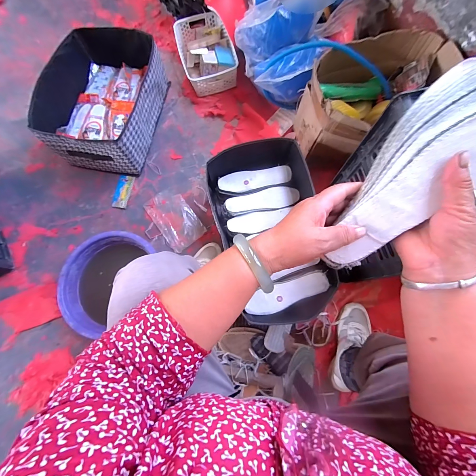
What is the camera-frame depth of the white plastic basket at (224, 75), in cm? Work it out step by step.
Opposite edges: (194, 15), (219, 93)
Physical span across the view ≈ 32.0 cm
Apparent span = √((219 − 194)² + (93 − 15)²) = 82 px
Focal length ≈ 250 px
Depth = focal length × physical span ÷ apparent span = 250 × 32.0 ÷ 82 = 97.6 cm
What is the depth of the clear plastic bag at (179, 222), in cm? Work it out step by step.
Opposite edges: (157, 194), (192, 243)
Physical span across the view ≈ 20.5 cm
Apparent span = √((192 − 157)² + (243 − 194)²) = 60 px
Depth = focal length × physical span ÷ apparent span = 250 × 20.5 ÷ 60 = 85.4 cm
